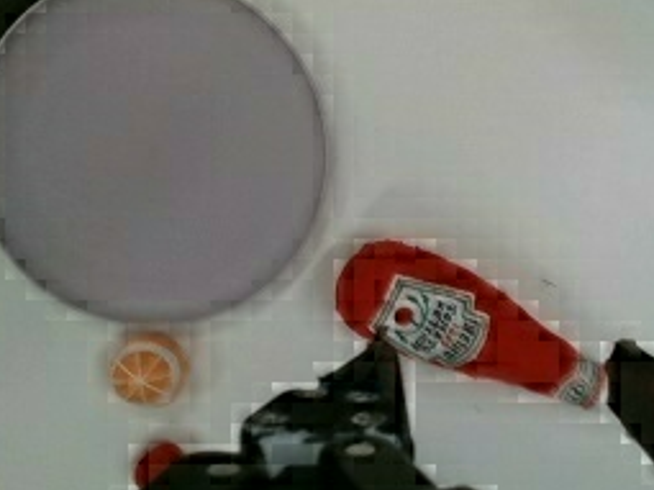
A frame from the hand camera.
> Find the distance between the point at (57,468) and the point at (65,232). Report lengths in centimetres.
~17.3 cm
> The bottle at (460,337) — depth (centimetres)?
~54.4 cm
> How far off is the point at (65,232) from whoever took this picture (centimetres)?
~56.4 cm
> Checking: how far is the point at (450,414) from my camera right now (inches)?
~22.6 in
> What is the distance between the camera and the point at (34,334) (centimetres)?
~58.8 cm
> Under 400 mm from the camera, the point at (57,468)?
no
